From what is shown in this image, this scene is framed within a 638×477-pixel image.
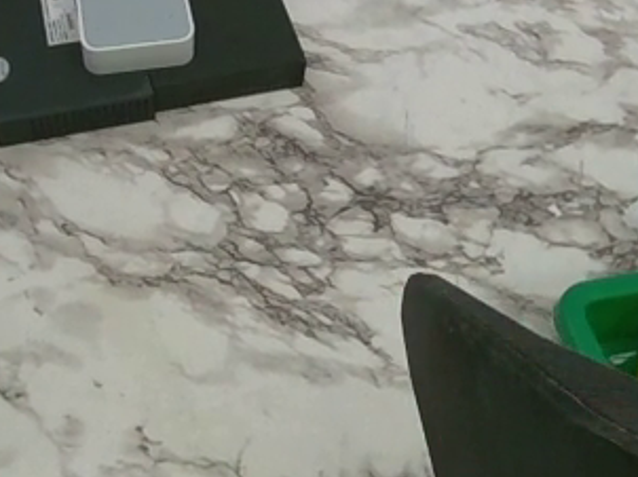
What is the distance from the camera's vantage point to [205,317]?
1.497 ft

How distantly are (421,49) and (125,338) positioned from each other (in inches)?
11.24

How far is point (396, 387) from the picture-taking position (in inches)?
17.82

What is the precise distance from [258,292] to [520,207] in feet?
0.557

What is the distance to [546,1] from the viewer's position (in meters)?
0.614

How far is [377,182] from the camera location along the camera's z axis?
1.693 ft

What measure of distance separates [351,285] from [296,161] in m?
0.089

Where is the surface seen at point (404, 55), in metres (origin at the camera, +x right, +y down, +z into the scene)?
(0.057, -0.124, 0.570)

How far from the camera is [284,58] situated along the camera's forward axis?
0.523 metres

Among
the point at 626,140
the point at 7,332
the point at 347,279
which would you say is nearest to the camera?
the point at 7,332

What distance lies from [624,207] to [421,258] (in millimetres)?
133

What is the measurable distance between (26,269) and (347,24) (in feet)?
0.915

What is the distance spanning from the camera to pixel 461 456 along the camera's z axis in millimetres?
125

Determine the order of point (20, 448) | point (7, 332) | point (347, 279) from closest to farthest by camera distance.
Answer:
1. point (20, 448)
2. point (7, 332)
3. point (347, 279)

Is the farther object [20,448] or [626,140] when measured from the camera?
[626,140]

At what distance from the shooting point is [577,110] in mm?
565

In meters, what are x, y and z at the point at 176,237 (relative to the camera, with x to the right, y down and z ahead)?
(-0.083, -0.001, 0.478)

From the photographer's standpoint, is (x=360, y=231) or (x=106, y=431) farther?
(x=360, y=231)

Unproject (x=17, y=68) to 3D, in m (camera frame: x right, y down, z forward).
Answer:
(-0.187, -0.106, 0.491)

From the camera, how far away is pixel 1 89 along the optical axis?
1.578 ft

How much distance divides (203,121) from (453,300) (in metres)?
0.409

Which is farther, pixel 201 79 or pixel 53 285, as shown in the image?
pixel 201 79

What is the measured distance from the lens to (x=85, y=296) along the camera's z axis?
451 millimetres
